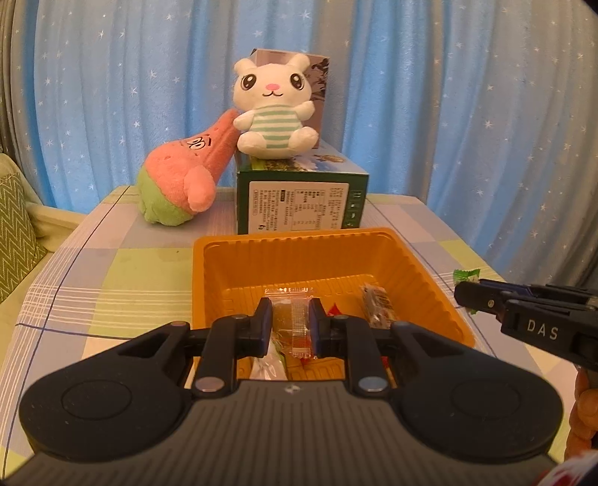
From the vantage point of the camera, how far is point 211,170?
0.472 m

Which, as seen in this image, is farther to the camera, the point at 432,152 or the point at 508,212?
the point at 508,212

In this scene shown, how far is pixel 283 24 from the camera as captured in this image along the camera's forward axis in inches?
22.34

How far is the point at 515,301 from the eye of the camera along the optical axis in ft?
0.380

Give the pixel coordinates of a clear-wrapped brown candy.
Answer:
(291,317)

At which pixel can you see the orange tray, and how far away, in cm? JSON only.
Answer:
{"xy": [299, 239], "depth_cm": 34.9}

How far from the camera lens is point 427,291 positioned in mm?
302

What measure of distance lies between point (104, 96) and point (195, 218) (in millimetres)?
630

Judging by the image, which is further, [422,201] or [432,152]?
[422,201]

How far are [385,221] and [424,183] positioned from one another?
0.735 ft

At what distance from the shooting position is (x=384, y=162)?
757 millimetres

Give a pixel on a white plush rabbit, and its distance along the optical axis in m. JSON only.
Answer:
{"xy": [273, 108], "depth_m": 0.378}

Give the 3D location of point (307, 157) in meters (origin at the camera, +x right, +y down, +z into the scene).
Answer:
(0.026, -0.132, 0.457)

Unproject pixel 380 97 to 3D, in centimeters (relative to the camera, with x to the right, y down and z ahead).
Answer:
(24.4, -38.4, 67.4)

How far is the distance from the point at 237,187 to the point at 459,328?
1.105ft

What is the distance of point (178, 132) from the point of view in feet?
2.332

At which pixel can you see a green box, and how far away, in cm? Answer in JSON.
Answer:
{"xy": [299, 202], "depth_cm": 41.7}

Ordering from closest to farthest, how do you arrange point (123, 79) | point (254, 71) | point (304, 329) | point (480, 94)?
1. point (304, 329)
2. point (254, 71)
3. point (480, 94)
4. point (123, 79)

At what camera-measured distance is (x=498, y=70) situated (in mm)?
518

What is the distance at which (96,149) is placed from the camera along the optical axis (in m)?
0.783

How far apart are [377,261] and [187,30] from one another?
733 mm
